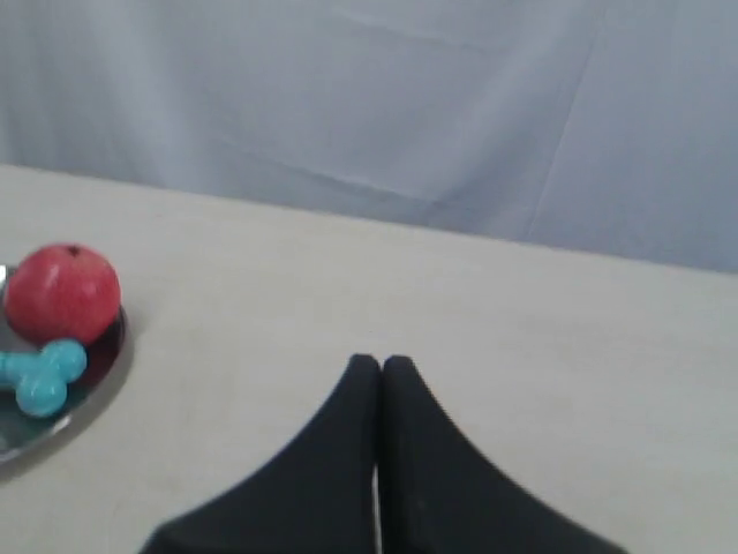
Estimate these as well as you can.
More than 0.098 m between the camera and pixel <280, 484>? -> no
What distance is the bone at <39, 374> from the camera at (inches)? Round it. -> about 16 in
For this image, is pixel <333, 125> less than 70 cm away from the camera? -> no
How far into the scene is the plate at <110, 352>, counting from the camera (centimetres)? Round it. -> about 45 cm
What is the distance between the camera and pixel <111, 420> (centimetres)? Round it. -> about 41 cm
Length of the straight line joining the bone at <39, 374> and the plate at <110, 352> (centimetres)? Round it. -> about 6 cm
